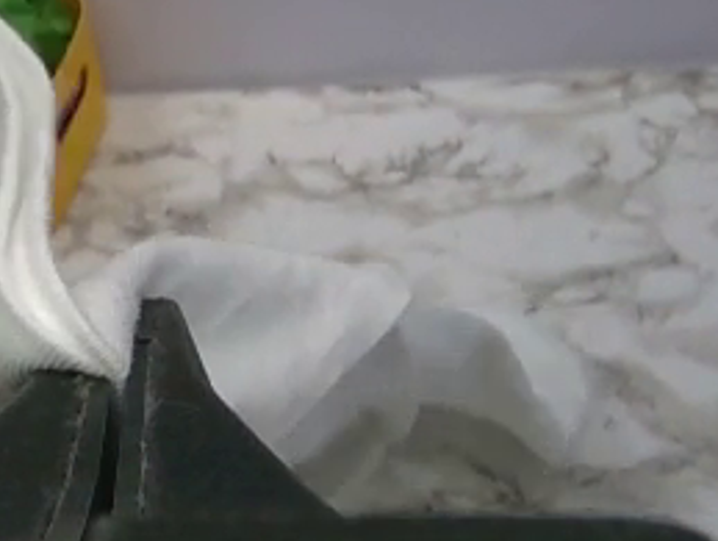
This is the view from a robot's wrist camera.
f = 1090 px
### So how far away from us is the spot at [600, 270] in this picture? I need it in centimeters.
74.3 cm

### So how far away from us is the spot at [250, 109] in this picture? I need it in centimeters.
89.4 cm

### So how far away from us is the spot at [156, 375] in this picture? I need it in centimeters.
11.0 cm

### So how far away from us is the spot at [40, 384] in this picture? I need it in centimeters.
10.8 cm

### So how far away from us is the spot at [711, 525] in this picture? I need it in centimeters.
62.4 cm

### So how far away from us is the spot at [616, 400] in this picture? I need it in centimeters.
67.9 cm

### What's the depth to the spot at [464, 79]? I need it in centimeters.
88.4 cm

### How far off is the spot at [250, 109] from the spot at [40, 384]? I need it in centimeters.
80.1 cm

